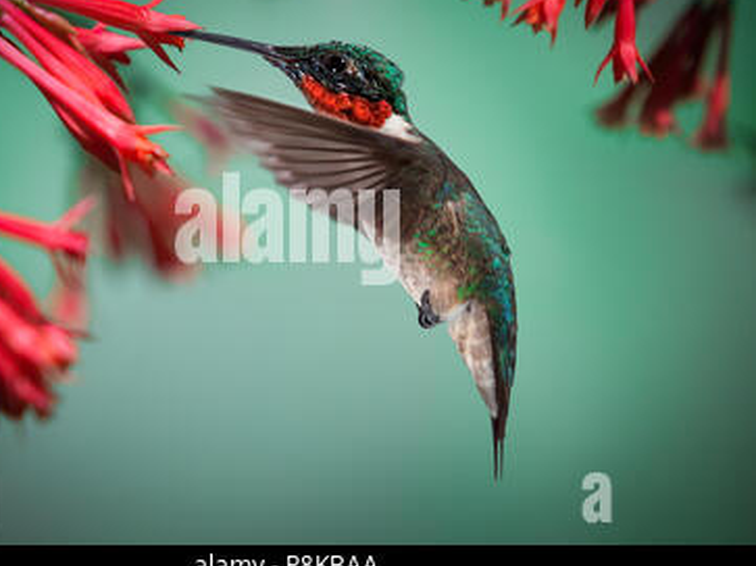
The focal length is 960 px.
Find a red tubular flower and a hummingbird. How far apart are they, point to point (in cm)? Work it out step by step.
Red tubular flower: pixel (117, 15), depth: about 14.6 cm
Hummingbird: pixel (400, 163), depth: about 14.8 cm
Offset across the image: about 4.9 cm
Depth offset = 14.8 - 14.6 = 0.2 cm
Distance = sqrt(offset across the image^2 + depth offset^2) = sqrt(4.9^2 + 0.2^2) = 4.9 cm
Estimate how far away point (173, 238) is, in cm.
17.4
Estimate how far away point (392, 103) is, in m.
0.16
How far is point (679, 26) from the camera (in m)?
0.18
